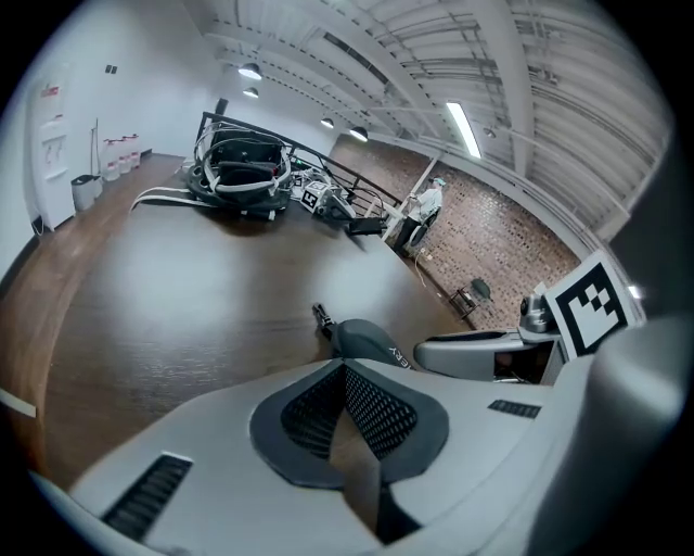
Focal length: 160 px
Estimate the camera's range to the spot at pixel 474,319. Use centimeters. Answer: Approximately 253.3 centimeters.
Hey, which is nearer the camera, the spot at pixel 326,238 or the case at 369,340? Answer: The case at 369,340.
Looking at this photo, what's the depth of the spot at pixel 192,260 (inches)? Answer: Approximately 7.2 inches.
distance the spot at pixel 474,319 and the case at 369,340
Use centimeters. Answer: Approximately 351.2 centimeters.
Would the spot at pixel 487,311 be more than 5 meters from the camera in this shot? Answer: No.
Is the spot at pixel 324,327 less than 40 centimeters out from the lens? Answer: Yes.
